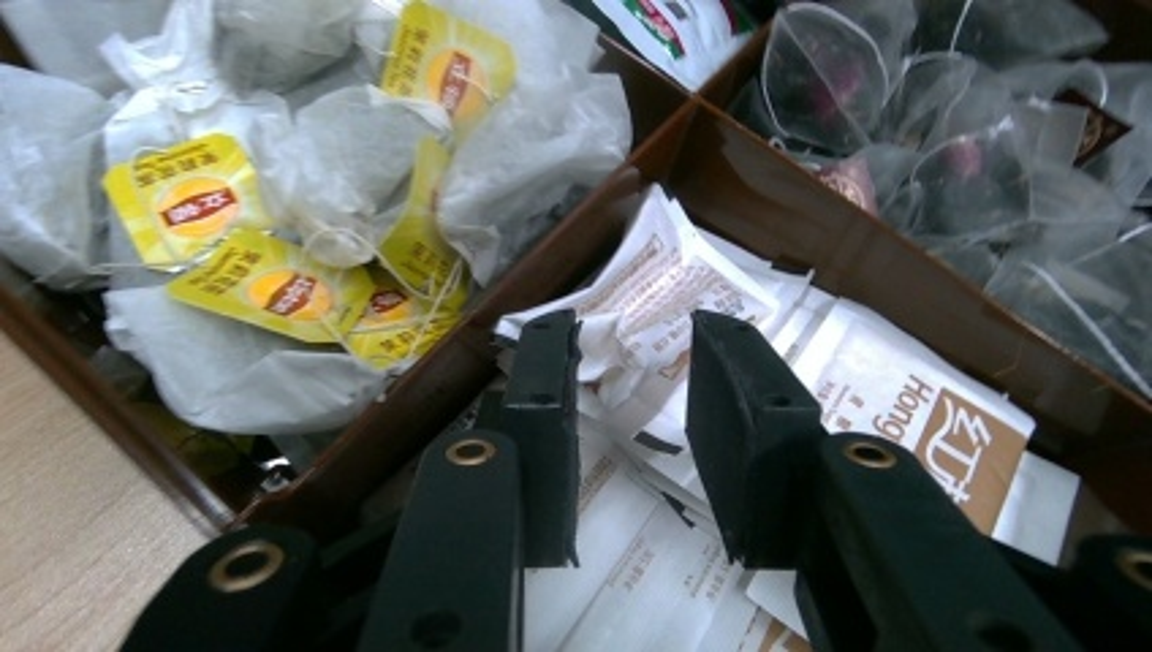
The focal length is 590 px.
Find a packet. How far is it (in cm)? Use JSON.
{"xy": [256, 283], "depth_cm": 11.7}
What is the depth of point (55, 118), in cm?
12.7
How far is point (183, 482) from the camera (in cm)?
8.2
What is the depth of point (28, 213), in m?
0.110
